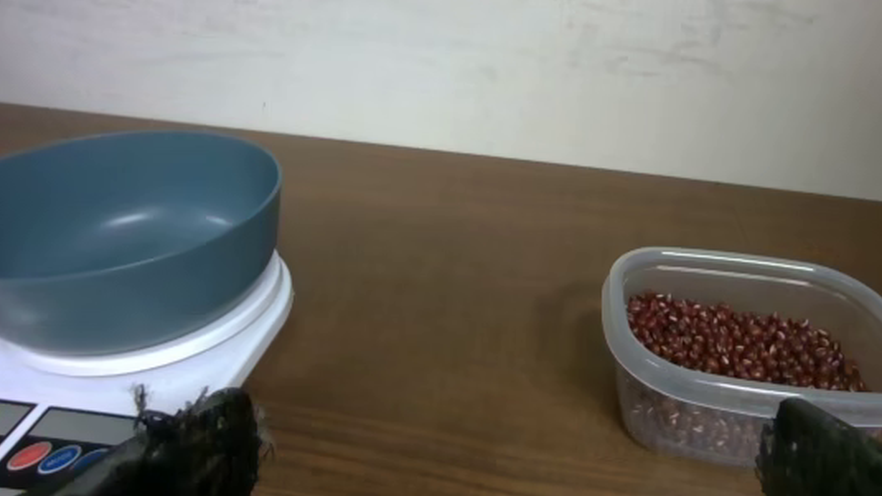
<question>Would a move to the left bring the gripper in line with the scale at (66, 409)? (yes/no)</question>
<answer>Yes.</answer>
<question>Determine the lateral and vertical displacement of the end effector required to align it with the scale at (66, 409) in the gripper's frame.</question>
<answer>Shift 22.2 cm to the left and 11.9 cm down.</answer>
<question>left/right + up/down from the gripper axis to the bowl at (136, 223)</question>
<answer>To line the gripper up with the bowl at (136, 223) in its own frame, it should move 25.7 cm to the left and 7.5 cm down.</answer>
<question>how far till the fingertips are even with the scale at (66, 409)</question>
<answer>12.5 cm along the approach axis.</answer>
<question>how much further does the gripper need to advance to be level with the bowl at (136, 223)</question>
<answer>24.9 cm more.</answer>
